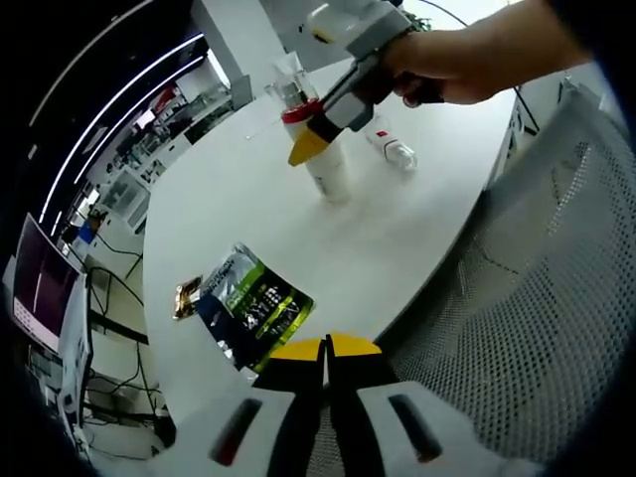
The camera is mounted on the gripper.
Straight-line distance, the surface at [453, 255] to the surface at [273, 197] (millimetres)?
roughly 265 mm
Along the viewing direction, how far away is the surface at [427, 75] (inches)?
roughly 4.5 in
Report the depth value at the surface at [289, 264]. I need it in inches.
roughly 9.3 in
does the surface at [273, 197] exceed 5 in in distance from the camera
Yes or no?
yes
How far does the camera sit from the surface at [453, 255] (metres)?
roughly 0.184 m
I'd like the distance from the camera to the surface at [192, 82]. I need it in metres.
roughly 2.917 m
